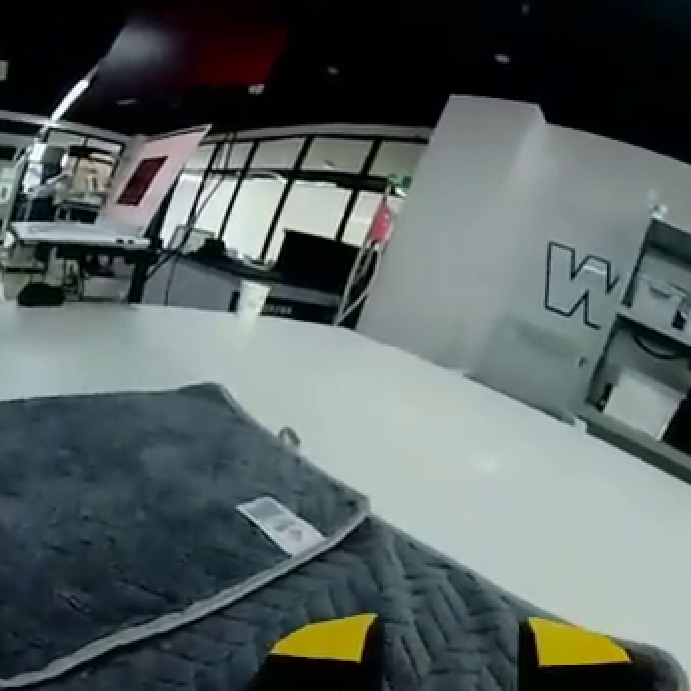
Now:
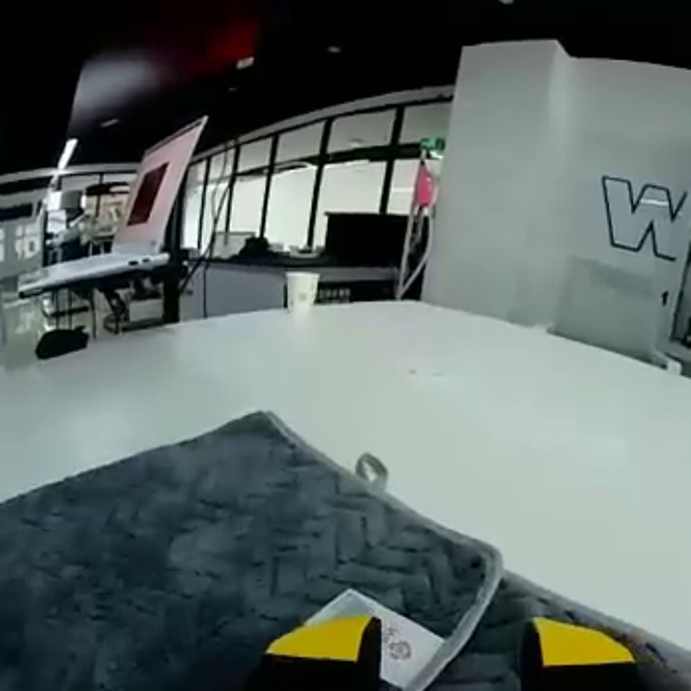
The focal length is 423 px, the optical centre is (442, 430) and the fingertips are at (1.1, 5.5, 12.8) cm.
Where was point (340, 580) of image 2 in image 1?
[259, 490]
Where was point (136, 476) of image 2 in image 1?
[114, 406]
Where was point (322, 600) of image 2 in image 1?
[246, 497]
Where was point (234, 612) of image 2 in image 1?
[186, 491]
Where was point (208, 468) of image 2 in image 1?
[169, 412]
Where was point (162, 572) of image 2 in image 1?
[133, 463]
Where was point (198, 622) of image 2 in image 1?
[159, 493]
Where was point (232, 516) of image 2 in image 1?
[186, 442]
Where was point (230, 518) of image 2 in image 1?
[184, 443]
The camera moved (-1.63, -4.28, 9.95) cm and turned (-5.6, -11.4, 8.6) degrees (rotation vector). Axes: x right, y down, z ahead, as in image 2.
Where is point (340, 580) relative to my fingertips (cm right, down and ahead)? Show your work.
Match in image 1: (259, 490)
Lens distortion: large, but it has little effect on this depth
Corrected for the turn = (259, 490) rotated by (5.6, 11.4, -8.6) degrees = (360, 465)
Disparity in y = 465 - 580 = -115 px
Pixels from centre = 465 - 430 = 35 px
Depth = (focal length · move down - pixels from centre · move ahead) / disparity = (423 · (-4.28) - 35 · 9.95) / (-115) = (-1810.44 - 348.25) / (-115) = -2158.69 / (-115) = 18.8 cm
Right of the camera ≈ -4.8 cm
Down from the camera ≈ 7.1 cm
From the fingertips = (right, down, depth) - fingertips = (-4.8, 7.1, 18.8) - (1.1, 5.5, 12.8) = (-5.9, 1.6, 6.0) cm
Between the fingers? no
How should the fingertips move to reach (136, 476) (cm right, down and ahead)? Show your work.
Match in image 1: (114, 406)
Lens distortion: too large to triangulate
Estimated depth ≈ 22.2 cm
Right of the camera ≈ -20.0 cm
Down from the camera ≈ 3.0 cm
From the fingertips = (right, down, depth) - fingertips = (-20.0, 3.0, 22.2) - (1.1, 5.5, 12.8) = (-21.1, -2.5, 9.4) cm
Between the fingers? no
